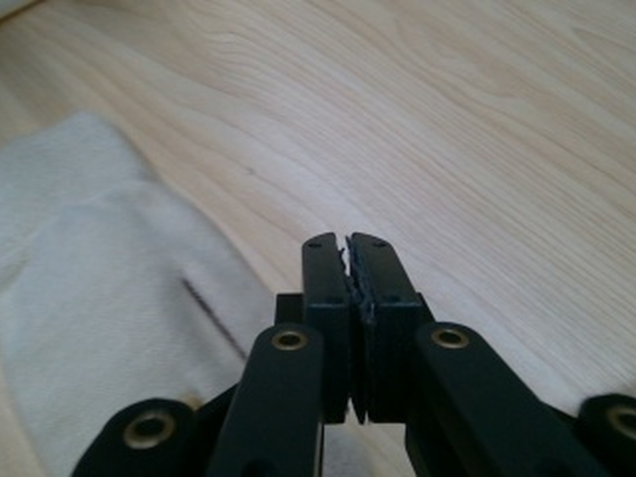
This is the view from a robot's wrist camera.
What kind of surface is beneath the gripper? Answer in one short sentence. It is a pale surface with a wood grain pattern.
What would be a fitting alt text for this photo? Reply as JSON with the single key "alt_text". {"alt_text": "A black gripper above a pale wood-grain surface with a light grey cloth on the left"}
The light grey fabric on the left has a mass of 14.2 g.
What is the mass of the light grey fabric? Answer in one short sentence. The light grey fabric has a mass of 14.2 g.
Estimate the distance between the camera and the point at x=88, y=299. Report lengths in centimetres. 14.3
distance from camera to the spot at pixel x=511, y=305? Report lengths in centimetres. 16.9
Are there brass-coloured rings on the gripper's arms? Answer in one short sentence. Yes, the gripper's arms have brass-coloured rings.
